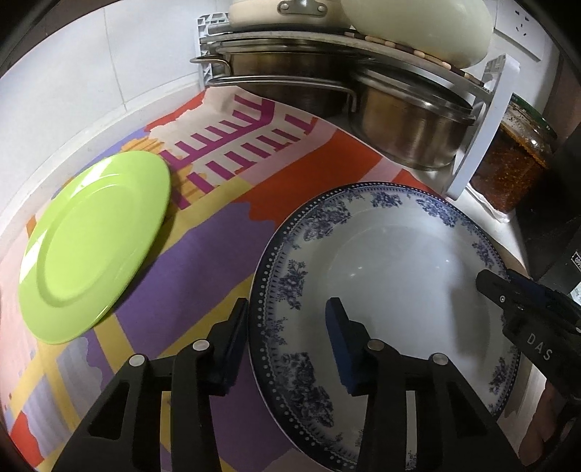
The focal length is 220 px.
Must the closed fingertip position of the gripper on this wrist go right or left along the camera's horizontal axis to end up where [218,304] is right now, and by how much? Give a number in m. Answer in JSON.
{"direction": "left", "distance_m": 0.042}

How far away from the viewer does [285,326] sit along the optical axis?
0.365 feet

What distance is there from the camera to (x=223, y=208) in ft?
0.56

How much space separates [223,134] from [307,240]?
186mm

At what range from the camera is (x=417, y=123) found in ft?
0.56

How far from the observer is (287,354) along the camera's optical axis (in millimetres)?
103

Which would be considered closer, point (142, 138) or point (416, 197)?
point (416, 197)

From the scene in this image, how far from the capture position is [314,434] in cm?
7.8

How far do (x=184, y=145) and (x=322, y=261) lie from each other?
0.22 meters

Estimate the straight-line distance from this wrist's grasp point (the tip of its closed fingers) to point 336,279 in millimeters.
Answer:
34

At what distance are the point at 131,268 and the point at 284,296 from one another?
102 millimetres

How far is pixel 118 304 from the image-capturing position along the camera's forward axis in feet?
0.40

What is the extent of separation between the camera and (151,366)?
0.07 metres

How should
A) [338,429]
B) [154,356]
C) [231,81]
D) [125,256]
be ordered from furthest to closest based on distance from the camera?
[231,81] > [125,256] > [154,356] > [338,429]

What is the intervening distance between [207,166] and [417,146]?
8.66 inches

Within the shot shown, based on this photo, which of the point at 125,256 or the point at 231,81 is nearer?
the point at 125,256

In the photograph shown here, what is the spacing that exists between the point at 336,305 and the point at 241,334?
47 mm

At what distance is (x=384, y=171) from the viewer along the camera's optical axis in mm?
203

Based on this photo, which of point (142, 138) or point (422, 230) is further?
point (142, 138)

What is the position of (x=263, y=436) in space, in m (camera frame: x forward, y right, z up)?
(0.086, -0.013, -0.101)

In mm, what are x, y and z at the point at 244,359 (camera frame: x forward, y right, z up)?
(110, -24, -62)

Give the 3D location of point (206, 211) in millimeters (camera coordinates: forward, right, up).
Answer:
(170, -66, 28)

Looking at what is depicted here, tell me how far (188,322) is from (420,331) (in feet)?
0.48

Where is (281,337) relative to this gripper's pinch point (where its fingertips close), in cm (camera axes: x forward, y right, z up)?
(-2.3, -0.3, -1.1)

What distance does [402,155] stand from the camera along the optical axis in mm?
207

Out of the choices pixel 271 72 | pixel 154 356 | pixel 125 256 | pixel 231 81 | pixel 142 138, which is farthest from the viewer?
pixel 142 138

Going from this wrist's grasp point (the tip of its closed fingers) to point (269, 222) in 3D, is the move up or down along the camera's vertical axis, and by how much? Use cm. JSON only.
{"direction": "up", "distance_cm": 5.3}
